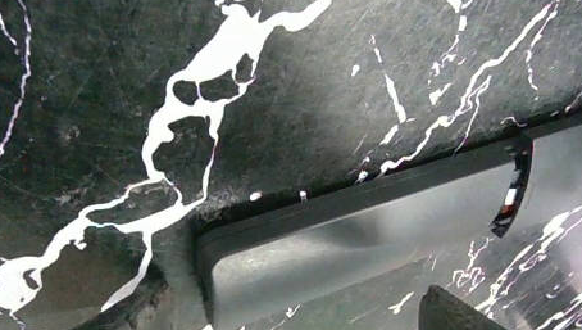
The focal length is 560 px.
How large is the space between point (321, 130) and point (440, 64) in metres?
0.03

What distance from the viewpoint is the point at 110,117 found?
0.10 metres

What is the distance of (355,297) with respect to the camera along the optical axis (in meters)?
0.21

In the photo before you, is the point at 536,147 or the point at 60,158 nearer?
the point at 60,158

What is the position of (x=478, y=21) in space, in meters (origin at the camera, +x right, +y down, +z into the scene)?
(0.042, -0.032, 0.127)

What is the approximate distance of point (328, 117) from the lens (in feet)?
0.42

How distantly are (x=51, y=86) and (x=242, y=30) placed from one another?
3.4cm

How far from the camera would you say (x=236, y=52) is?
0.10m

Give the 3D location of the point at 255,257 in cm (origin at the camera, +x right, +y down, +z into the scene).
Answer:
(-0.9, 2.4, 13.9)

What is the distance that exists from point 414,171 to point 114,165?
0.273 ft

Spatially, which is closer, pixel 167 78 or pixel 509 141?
pixel 167 78

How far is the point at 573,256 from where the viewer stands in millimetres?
298

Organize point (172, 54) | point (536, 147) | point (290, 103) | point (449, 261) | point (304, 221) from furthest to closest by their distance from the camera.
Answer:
point (449, 261) → point (536, 147) → point (304, 221) → point (290, 103) → point (172, 54)

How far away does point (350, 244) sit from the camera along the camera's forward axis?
0.15m

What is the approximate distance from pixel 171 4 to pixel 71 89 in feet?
0.07

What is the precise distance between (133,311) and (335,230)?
56 millimetres

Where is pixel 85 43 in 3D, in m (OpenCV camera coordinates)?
(-0.032, -0.019, 0.090)

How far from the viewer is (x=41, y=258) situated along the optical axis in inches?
4.72

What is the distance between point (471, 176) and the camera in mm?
158

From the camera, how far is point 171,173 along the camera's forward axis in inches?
4.68

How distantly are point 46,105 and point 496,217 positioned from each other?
0.14 m

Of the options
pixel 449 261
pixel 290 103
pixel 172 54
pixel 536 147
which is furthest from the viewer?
pixel 449 261

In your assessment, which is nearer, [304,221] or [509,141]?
[304,221]
